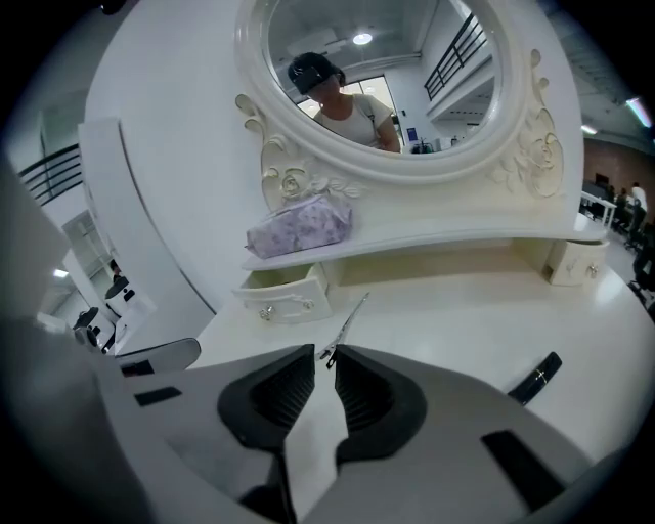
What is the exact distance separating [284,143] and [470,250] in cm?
41.2

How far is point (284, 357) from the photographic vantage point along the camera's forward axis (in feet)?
0.282

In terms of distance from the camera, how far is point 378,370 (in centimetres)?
6.7

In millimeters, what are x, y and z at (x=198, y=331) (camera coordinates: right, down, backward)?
(-817, 389, -771)

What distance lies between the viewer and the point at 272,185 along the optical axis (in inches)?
11.47

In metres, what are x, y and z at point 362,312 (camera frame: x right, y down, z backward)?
(0.052, 0.063, -0.220)

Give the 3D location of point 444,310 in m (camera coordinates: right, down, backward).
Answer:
(0.156, 0.055, -0.175)

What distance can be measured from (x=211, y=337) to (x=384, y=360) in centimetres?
34.5

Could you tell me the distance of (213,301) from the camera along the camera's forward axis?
32.06 inches

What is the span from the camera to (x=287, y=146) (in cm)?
23.8

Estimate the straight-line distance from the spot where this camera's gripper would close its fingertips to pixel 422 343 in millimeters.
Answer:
129

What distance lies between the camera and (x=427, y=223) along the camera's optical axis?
19.7cm

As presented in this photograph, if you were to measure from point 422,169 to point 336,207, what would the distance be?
6.15 inches

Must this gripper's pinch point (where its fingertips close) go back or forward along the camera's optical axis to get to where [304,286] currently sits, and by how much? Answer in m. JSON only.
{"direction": "forward", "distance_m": 0.088}

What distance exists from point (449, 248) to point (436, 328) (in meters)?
0.187

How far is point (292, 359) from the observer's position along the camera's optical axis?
84 millimetres

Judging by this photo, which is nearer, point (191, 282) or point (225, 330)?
point (225, 330)

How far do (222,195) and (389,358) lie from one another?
20.69 inches

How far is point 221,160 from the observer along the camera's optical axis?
0.311 meters

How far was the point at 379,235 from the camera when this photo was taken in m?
0.203

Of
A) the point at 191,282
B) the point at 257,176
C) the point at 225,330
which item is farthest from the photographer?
the point at 191,282

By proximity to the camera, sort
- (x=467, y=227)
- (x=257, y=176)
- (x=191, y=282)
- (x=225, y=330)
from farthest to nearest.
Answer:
(x=191, y=282)
(x=257, y=176)
(x=225, y=330)
(x=467, y=227)

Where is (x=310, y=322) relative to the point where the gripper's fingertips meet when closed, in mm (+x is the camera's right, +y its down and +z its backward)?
(-19, 30, -125)

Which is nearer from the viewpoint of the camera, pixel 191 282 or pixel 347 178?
pixel 347 178

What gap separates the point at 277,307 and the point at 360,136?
306mm

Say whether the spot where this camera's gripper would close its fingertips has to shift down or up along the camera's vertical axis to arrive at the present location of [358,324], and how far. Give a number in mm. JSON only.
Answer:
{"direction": "down", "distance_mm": 23}

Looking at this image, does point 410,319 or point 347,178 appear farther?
point 347,178
